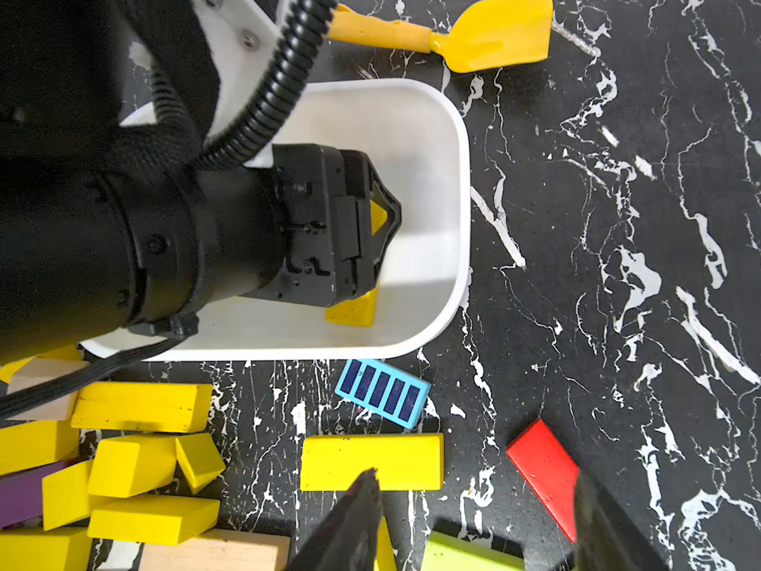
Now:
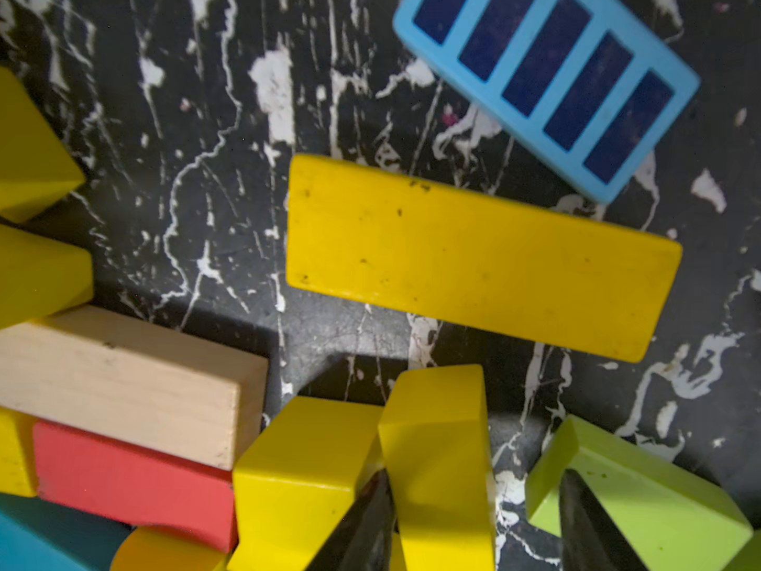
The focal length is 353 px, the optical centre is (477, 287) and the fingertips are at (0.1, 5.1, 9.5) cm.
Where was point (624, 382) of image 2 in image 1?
[452, 505]
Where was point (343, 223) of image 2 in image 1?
[321, 459]
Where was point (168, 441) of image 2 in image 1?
out of view
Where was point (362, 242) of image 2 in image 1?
[328, 465]
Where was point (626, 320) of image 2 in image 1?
[428, 471]
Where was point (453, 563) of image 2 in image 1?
out of view
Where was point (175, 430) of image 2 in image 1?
out of view
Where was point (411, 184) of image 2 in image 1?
[343, 439]
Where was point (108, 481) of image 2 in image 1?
out of view
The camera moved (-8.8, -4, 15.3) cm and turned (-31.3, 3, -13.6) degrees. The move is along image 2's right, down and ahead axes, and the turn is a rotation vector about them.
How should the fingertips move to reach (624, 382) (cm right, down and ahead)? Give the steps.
Match in image 1: (452, 505)
Lens distortion: small
Without the rotation = (452, 505) rotated by (31.3, -3, 13.6) degrees = (416, 280)
Parallax in x = 416 - 624 = -208 px
Pixels from centre = 416 - 477 = -61 px
Depth = (focal length × move right - pixels from centre × move ahead) / parallax = (353 × (-8.8) - (-61) × 15.3) / (-208) = (-3106.4 - (-933.3)) / (-208) = -2173.1 / (-208) = 10.4 cm
Right of the camera ≈ 4.4 cm
Down from the camera ≈ 2.6 cm
From the fingertips = (right, down, depth) - fingertips = (4.4, 2.6, 10.4) - (0.1, 5.1, 9.5) = (4.3, -2.5, 0.9) cm
Between the fingers? no
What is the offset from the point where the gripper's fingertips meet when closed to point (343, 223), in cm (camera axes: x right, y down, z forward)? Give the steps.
Match in image 1: (321, 459)
Lens distortion: small
Without the rotation = (321, 459) rotated by (31.3, -3, 13.6) degrees = (299, 217)
Parallax in x = 299 - 343 = -44 px
Pixels from centre = 299 - 477 = -178 px
Depth = (focal length × move right - pixels from centre × move ahead) / parallax = (353 × (-8.8) - (-178) × 15.3) / (-44) = (-3106.4 - (-2723.4)) / (-44) = -383 / (-44) = 8.7 cm
Right of the camera = (x - centre x) × depth / focal length = (343 - 477) × 8.7 / 353 = -3.3 cm
Down from the camera = (y - centre y) × depth / focal length = (223 - 287) × 8.7 / 353 = -1.6 cm
From the fingertips = (right, down, depth) - fingertips = (-3.3, -1.6, 8.7) - (0.1, 5.1, 9.5) = (-3.4, -6.7, -0.8) cm
Between the fingers? no
